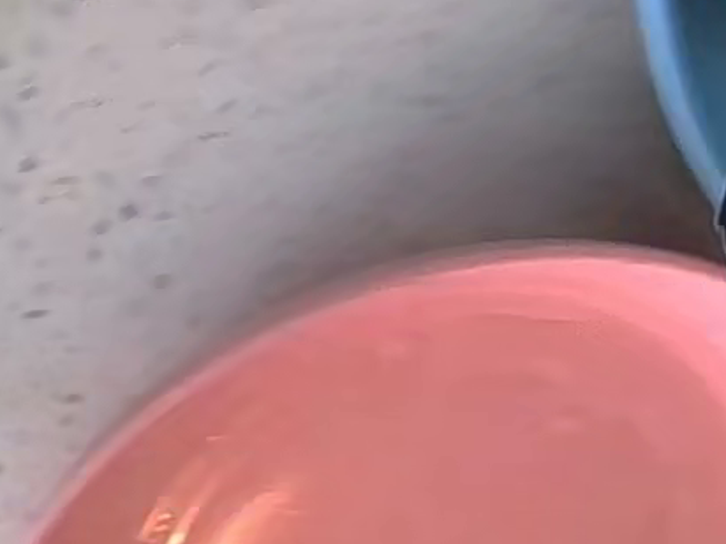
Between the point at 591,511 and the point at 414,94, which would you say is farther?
the point at 591,511

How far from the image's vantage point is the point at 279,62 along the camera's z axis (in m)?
0.194

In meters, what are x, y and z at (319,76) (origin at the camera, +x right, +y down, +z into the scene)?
(-0.008, -0.034, 0.198)

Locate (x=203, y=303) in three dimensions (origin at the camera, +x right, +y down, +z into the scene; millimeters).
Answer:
(-30, 6, 213)

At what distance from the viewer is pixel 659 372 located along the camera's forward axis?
0.817 ft

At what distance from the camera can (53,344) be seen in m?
0.206

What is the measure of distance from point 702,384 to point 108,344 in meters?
0.126

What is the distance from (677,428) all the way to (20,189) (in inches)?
5.91

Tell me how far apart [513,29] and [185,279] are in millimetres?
74

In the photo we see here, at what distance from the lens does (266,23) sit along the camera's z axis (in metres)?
0.190

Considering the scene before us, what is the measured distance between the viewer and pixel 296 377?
8.46 inches

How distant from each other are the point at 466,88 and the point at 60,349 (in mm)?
88

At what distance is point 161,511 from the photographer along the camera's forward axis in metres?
0.222

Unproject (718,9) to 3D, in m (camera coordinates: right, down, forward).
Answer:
(0.060, -0.045, 0.204)

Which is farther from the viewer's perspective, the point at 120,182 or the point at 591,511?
the point at 591,511

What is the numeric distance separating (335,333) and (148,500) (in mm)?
49

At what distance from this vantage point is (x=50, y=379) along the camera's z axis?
0.209 metres

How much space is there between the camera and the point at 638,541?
0.275 m

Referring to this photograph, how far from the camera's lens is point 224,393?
0.669 ft

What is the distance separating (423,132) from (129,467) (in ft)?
0.262
